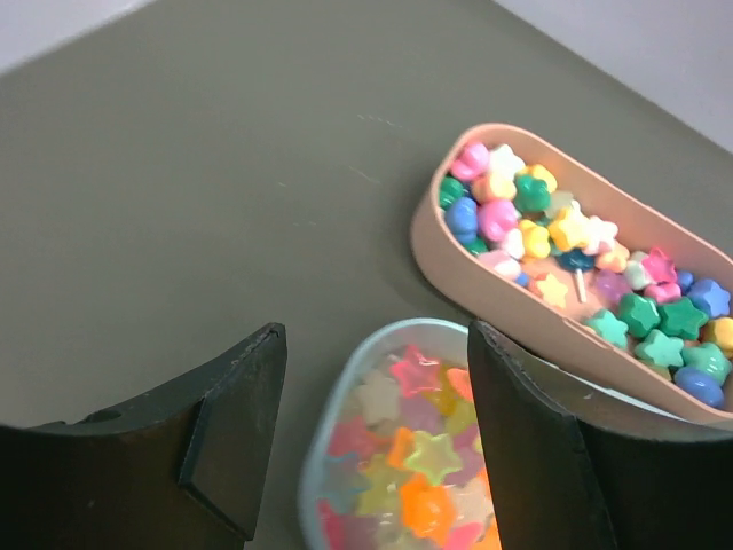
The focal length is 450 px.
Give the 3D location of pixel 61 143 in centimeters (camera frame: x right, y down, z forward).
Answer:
(-15.6, -6.6, 22.2)

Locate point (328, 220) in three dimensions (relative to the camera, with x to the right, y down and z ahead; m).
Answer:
(-0.024, -0.030, 0.242)

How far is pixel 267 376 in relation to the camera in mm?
124

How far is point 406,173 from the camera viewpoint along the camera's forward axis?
272 mm

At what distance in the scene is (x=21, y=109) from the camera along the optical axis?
0.739 ft

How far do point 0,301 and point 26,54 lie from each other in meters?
0.15

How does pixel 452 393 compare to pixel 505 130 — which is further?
pixel 505 130

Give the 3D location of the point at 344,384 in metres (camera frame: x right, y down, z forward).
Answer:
(-0.010, 0.040, 0.165)

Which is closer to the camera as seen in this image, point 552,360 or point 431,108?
point 552,360

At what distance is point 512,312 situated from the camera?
0.687 feet

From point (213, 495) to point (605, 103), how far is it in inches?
15.86

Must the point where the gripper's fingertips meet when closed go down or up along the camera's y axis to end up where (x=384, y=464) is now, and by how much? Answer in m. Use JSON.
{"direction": "down", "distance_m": 0.054}

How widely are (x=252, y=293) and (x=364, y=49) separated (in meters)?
0.21

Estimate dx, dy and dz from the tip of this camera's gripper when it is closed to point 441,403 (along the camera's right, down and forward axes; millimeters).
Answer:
(28, 35, 41)

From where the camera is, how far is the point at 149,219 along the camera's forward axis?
216mm

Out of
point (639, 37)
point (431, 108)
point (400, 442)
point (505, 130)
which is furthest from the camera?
point (639, 37)

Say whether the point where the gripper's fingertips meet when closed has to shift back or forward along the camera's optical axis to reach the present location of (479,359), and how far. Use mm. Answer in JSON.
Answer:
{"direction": "back", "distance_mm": 19}

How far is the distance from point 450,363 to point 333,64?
0.22 meters

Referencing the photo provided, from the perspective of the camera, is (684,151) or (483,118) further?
(684,151)

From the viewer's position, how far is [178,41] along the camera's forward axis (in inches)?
10.80

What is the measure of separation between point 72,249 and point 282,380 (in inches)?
5.05

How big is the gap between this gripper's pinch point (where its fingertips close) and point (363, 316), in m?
0.07

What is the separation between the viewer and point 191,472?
75 mm

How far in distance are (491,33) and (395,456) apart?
346mm

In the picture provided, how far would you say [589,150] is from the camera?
1.084ft

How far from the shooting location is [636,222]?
25.4 centimetres

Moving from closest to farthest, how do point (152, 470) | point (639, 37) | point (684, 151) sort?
point (152, 470), point (684, 151), point (639, 37)
